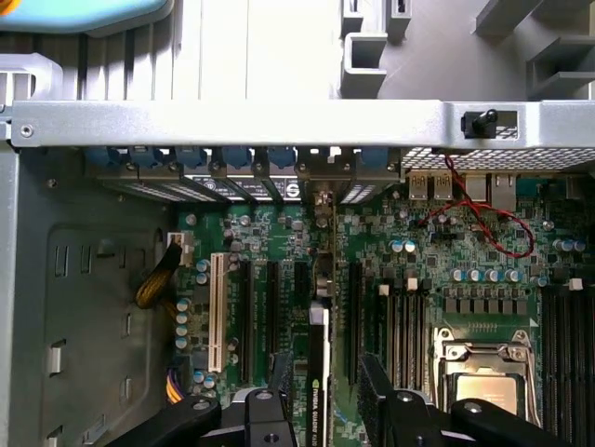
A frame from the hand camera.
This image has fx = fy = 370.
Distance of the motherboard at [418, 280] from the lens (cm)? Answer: Approx. 27.5 centimetres.
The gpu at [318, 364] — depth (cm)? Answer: Approx. 20.3 centimetres.
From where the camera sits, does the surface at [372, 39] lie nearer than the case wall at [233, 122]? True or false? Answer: False.
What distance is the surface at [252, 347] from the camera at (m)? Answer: Approx. 0.276 metres.
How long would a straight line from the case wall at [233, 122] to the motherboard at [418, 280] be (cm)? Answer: Approx. 20.0 centimetres.
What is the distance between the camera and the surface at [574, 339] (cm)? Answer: Approx. 26.7 centimetres.
